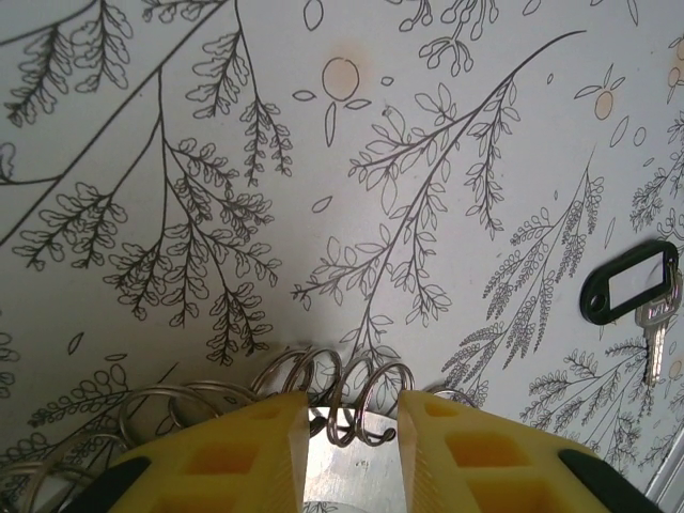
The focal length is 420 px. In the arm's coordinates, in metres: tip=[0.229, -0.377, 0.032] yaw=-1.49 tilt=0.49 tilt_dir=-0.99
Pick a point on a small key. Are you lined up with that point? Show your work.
Small key: at (654, 314)
Where the gripper would land: (325, 375)
Error right in the picture ≈ 0.143 m
Error up in the picture ≈ -0.009 m, ignoring height (the point only appears above the landing spot because of the viewpoint)
Picture right, in the arm's axes = (cos(yaw), sin(yaw)) = (cos(-1.49), sin(-1.49)) = (0.081, -0.997)
Picture up, in the arm's axes = (-sin(yaw), cos(yaw)) = (0.997, 0.081)
Move = error right × picture right + error up × picture up = 0.143 × (0.081, -0.997) + (-0.009) × (0.997, 0.081) = (0.003, -0.143) m
Goal = tip + move = (0.229, -0.377) + (0.003, -0.143) = (0.232, -0.520) m
Length of the move = √(0.003² + (-0.143)²) = 0.143 m
Lined up (within 0.02 m)? 0.143 ≥ 0.02, so no
